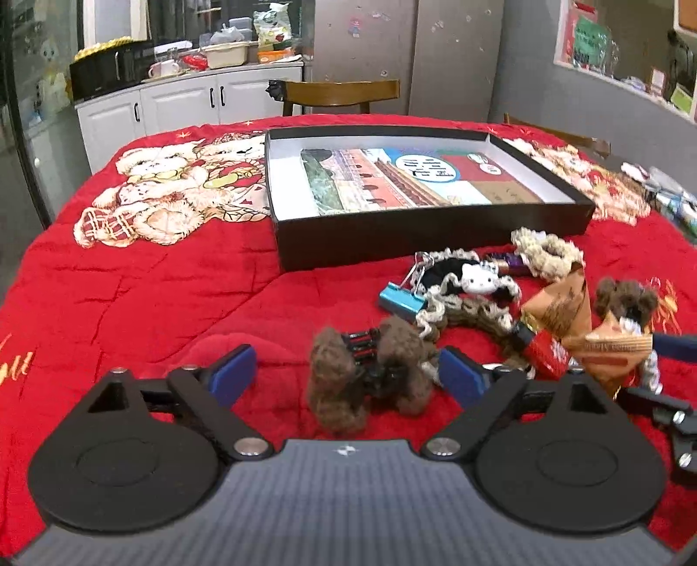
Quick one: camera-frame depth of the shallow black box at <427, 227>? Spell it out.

two hundred twenty-eight millimetres

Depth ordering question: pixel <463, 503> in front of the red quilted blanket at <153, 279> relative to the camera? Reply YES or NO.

YES

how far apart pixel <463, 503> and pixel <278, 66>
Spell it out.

one thousand eight hundred six millimetres

